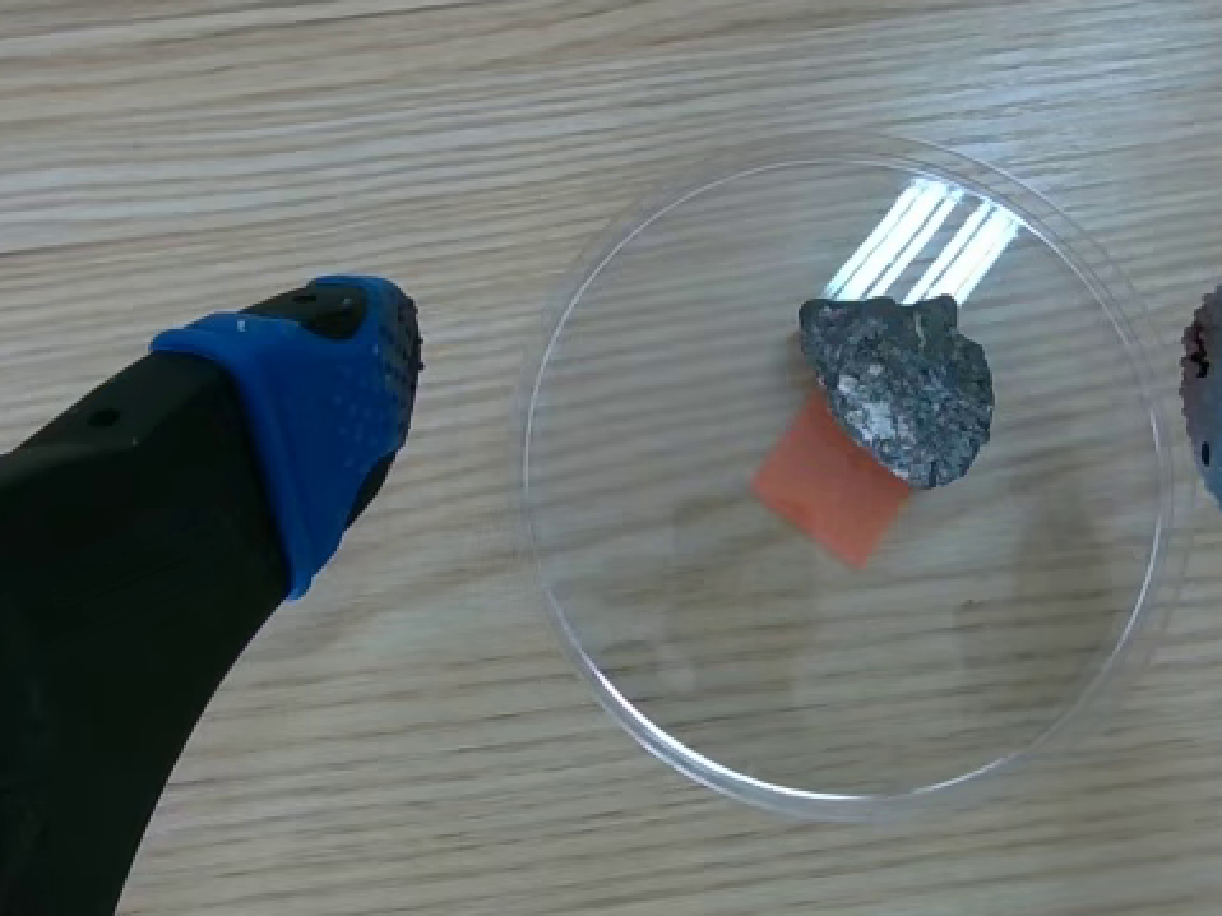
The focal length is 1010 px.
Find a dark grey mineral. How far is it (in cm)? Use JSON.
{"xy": [904, 378], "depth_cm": 13.9}
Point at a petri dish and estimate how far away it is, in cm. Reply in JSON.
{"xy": [797, 679], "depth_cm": 13.7}
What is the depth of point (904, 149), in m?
0.16
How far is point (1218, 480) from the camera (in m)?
0.11
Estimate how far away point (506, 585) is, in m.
0.14
